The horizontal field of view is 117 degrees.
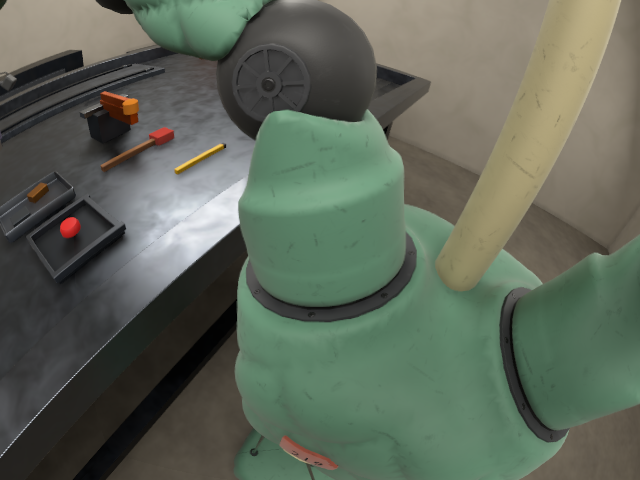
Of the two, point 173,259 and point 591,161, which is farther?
point 591,161

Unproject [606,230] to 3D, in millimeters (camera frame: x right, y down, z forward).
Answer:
(3172, -105, 2439)

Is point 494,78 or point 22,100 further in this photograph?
point 494,78

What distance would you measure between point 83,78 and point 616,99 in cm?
418.9

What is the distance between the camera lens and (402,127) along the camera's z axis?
10.288ft

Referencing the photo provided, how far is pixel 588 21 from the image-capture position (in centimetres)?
11.2

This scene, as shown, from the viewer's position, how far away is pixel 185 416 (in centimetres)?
103.4

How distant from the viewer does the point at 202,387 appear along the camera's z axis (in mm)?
1141

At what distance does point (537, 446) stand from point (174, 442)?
123.3 centimetres

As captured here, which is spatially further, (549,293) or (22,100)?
(22,100)

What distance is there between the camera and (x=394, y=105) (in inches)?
46.17

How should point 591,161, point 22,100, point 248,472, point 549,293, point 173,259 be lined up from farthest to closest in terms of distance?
point 591,161 > point 22,100 > point 248,472 > point 173,259 > point 549,293

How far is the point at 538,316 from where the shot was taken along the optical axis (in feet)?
0.680

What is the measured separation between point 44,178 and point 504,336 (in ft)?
3.364

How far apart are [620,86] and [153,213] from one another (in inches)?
140.48

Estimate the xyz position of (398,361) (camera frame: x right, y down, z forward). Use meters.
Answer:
(0.063, 0.097, 0.232)

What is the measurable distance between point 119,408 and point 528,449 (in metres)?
1.386

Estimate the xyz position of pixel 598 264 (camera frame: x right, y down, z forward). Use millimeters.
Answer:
(222, 20, 179)

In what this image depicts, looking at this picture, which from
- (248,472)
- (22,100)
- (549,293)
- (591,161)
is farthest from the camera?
(591,161)

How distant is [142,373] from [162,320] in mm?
977

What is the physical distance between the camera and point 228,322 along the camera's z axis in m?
1.144

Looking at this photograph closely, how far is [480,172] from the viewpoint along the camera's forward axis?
296.8cm

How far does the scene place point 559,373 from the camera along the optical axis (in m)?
0.172
